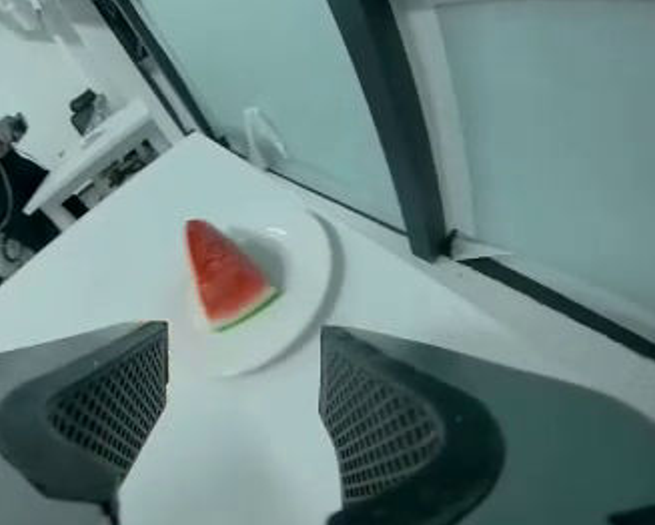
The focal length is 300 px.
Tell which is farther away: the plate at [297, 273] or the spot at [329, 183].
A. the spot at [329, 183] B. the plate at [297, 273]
A.
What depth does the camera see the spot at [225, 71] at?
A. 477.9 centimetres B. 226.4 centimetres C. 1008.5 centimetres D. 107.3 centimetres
D.
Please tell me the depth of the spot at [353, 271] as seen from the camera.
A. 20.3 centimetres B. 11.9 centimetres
A.
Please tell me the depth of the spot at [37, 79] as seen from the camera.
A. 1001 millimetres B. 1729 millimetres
B.
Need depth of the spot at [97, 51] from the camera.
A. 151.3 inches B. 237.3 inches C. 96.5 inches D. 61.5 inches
D.
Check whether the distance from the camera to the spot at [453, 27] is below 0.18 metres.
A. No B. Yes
A.
